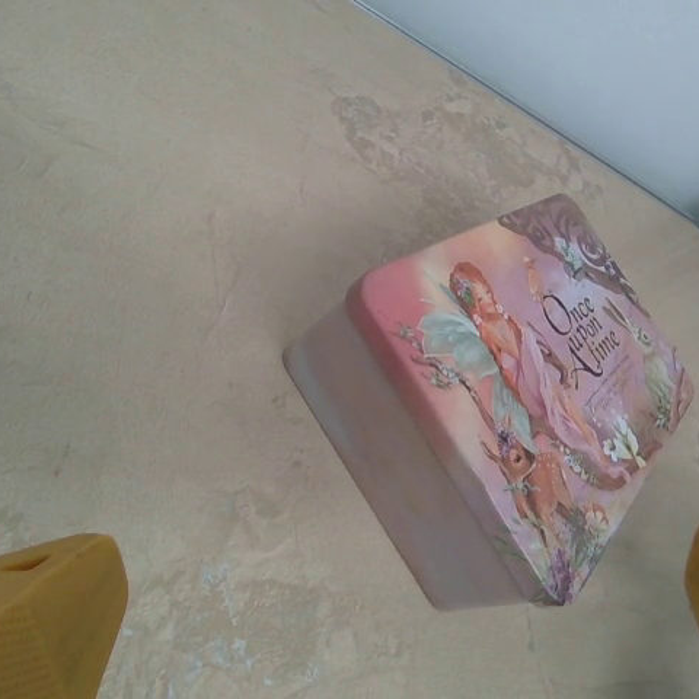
the pink tin at (495, 389) width (real) (centimetres) = 17.5
the pink tin at (495, 389) distance to camera (centimetres) = 28.2
